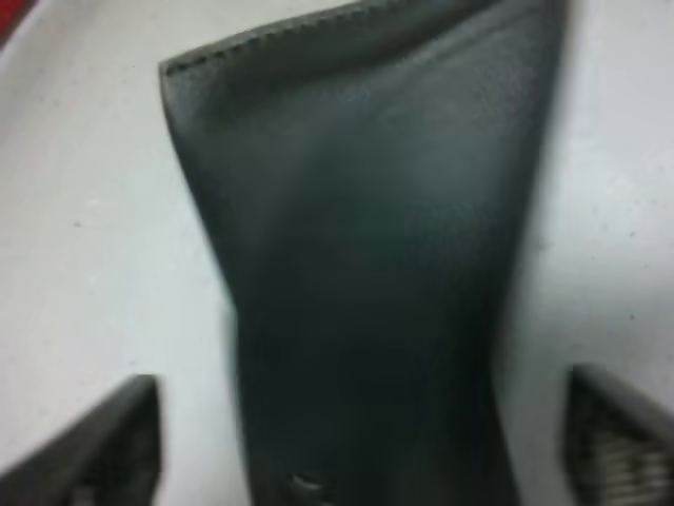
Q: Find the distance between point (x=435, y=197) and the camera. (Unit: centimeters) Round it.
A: About 15 cm.
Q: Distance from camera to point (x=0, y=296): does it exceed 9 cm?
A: Yes.
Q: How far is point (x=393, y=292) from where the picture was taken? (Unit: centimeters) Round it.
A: About 15 cm.
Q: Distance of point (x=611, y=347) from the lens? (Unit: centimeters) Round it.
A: About 16 cm.
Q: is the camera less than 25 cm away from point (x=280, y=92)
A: Yes.
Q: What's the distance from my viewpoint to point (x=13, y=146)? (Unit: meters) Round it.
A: About 0.15 m.
